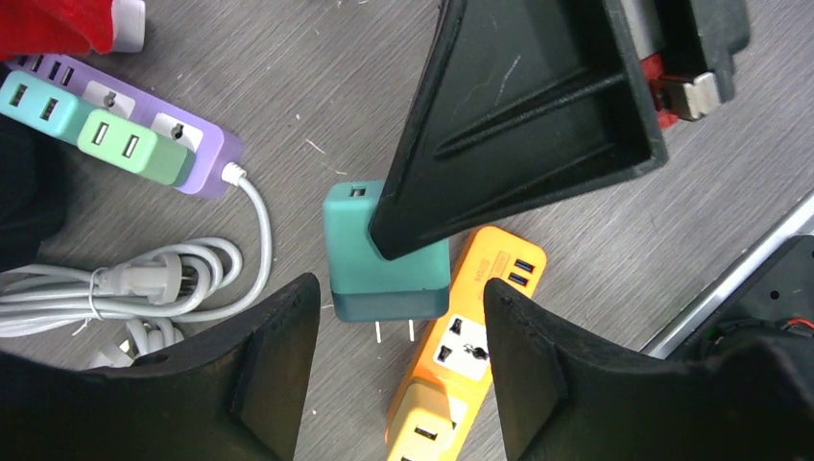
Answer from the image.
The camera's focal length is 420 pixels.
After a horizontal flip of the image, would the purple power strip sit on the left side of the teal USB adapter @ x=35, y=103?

yes

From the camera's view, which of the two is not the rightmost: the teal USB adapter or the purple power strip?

the teal USB adapter

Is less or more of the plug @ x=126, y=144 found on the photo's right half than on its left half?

less

